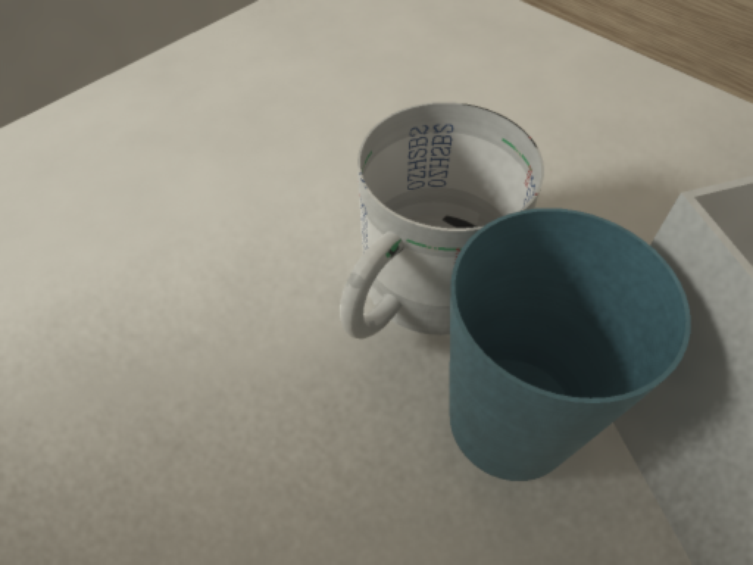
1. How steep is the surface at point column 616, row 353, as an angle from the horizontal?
85 degrees
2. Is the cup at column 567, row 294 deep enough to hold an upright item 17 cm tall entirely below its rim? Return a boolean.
False
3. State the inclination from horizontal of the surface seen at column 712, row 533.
90 degrees
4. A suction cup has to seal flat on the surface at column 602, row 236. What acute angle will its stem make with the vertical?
85 degrees
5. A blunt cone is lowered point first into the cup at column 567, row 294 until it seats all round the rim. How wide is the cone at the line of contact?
7 cm
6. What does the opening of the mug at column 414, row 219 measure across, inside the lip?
8 cm
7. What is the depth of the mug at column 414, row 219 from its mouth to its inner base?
7 cm
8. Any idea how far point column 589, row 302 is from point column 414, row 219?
13 cm
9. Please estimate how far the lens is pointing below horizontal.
54 degrees
